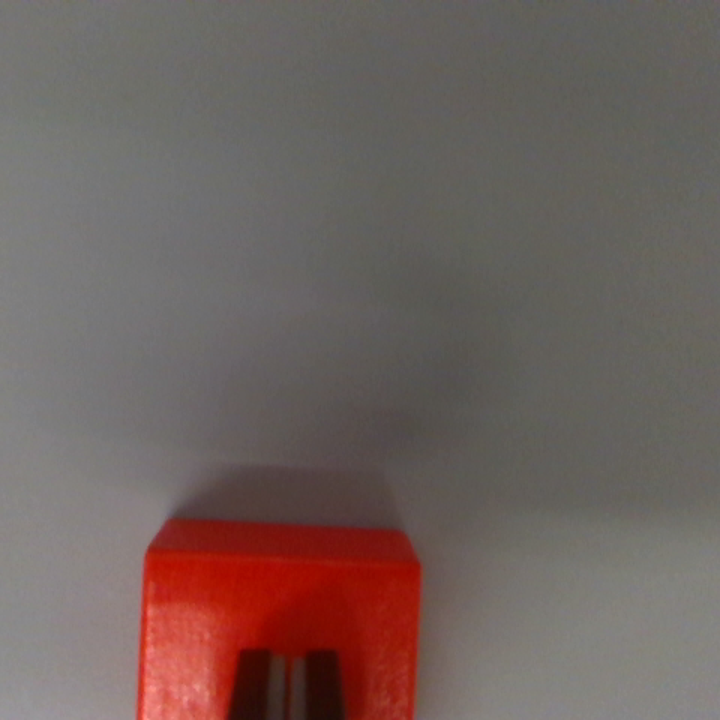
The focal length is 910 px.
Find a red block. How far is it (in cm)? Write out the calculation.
Position in the image: (293, 591)
Edge pixels: (143, 618), (416, 631)
Apparent span = √((416 - 143)² + (631 - 618)²) = 273 px
Physical span ≈ 4.3 cm
Depth = focal length · physical span / apparent span = 910 · 4.3 / 273 = 14.3 cm
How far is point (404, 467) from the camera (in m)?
0.162
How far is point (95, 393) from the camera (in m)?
0.161
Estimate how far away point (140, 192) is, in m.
0.158
